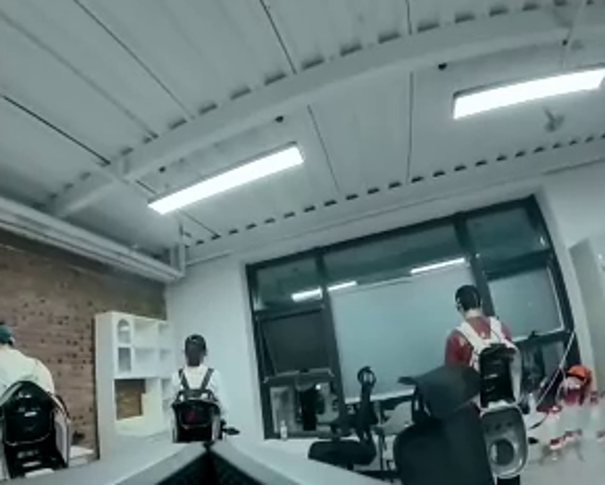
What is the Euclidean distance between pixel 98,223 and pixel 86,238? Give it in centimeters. 59.3
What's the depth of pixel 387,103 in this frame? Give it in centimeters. 228.1
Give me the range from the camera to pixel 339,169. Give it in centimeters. 298.1
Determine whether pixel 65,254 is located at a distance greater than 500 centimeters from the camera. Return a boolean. false
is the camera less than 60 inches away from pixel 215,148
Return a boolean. false
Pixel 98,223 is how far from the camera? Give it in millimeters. 2799
